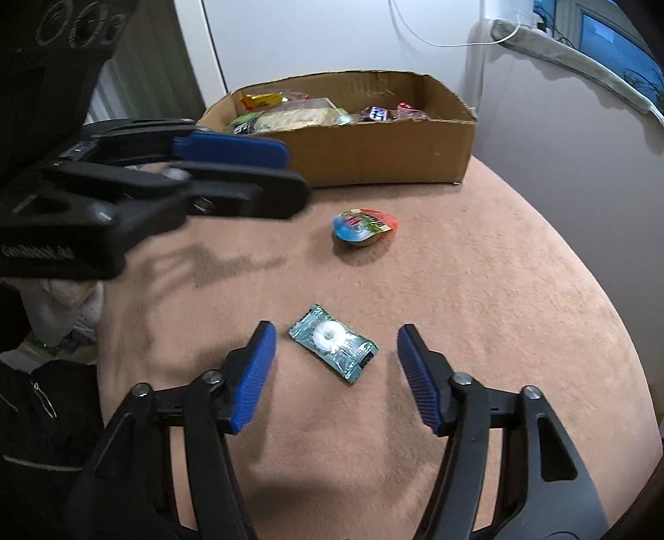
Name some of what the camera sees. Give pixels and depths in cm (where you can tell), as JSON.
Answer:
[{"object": "table", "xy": [498, 291], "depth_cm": 14.6}, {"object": "teal-wrapped ring candy", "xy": [334, 341]}, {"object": "small round jelly cup", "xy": [362, 227], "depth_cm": 16.0}]

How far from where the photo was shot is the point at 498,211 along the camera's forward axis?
0.607 feet

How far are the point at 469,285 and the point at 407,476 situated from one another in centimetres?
12.2

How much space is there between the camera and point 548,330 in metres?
0.124

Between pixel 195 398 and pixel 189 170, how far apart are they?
0.072 m

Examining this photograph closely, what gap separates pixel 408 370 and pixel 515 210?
0.599 feet

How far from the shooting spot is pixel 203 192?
0.228 feet

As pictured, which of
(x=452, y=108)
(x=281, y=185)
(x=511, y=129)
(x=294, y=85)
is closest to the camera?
(x=281, y=185)

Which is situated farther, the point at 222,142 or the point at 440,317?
the point at 440,317

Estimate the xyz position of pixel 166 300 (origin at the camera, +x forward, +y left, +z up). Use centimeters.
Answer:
(16.4, 12.7, -2.8)

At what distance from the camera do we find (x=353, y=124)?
15.8 cm

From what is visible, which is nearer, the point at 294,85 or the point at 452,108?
the point at 452,108

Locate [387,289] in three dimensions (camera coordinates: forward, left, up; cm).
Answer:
(15.7, -3.4, -1.6)

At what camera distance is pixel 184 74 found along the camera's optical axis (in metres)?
0.340

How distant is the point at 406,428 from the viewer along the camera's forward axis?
109mm

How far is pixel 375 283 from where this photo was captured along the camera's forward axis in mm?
161

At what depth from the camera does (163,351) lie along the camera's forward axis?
141mm

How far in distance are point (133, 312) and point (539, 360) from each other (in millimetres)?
299
